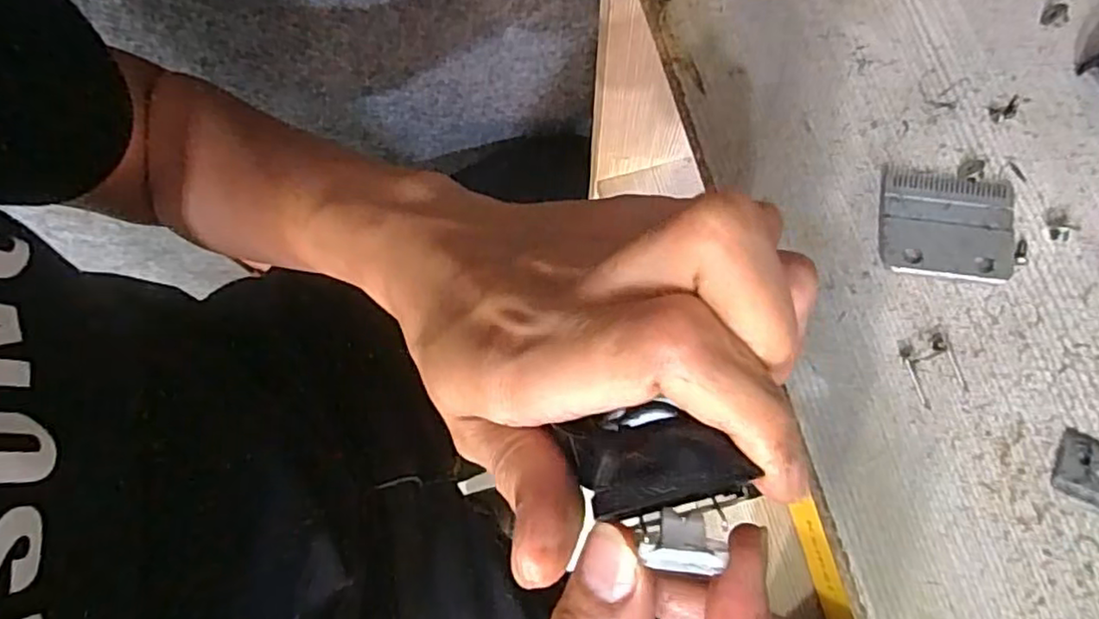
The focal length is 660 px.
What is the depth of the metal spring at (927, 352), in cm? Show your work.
Endpoints: (899, 341), (930, 408)
Real size ≈ 2.6 cm
Size in pixels = √((930 − 899)² + (408 − 341)²) = 74 px
Distance from the camera = focal length × real size ÷ size in pixels = 660 × 2.6 ÷ 74 = 23.2 cm
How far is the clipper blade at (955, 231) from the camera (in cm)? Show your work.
Endpoints: (878, 224), (1013, 224)
Real size ≈ 5.0 cm
Size in pixels = 1013 − 878 = 135 px
Distance from the camera = focal length × real size ÷ size in pixels = 660 × 5.0 ÷ 135 = 24.4 cm
